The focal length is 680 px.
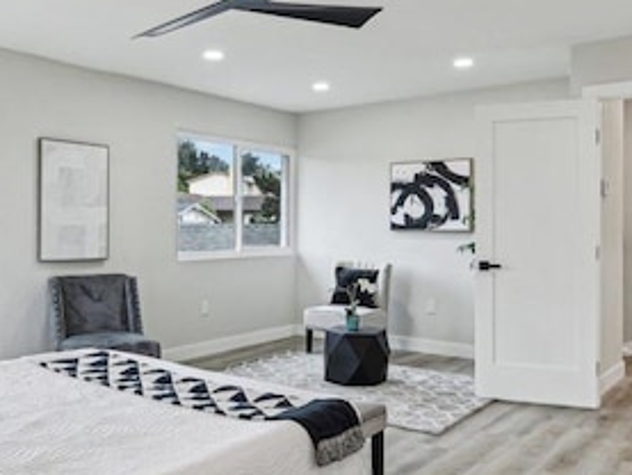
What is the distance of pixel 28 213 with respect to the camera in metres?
4.74

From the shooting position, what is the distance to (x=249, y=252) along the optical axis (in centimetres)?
692

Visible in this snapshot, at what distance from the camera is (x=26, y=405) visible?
2.28 meters

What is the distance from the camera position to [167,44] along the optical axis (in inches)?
179

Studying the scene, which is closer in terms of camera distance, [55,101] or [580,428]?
[580,428]

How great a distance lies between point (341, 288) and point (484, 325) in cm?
194

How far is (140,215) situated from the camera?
5650 millimetres

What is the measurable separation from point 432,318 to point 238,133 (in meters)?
2.63

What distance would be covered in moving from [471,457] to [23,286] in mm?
3215

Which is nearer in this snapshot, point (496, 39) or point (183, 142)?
point (496, 39)

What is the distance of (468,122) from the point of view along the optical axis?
6.40m

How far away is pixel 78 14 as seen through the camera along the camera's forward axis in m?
3.86

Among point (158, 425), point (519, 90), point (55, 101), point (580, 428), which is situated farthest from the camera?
point (519, 90)

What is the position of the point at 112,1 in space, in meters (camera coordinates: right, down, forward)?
(-1.12, -1.29, 3.63)

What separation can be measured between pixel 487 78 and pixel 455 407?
2.86m

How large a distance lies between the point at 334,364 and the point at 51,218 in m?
2.36

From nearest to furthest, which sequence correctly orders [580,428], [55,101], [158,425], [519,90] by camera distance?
[158,425]
[580,428]
[55,101]
[519,90]

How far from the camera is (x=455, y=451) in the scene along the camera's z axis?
3.71 metres

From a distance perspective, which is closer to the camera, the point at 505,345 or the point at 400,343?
the point at 505,345

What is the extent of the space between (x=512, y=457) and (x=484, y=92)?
3.68 m

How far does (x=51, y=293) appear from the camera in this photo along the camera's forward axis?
4824mm

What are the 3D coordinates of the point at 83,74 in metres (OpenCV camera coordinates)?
(-1.82, -1.27, 5.15)

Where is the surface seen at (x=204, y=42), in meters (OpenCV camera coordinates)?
(-0.76, -1.31, 4.51)
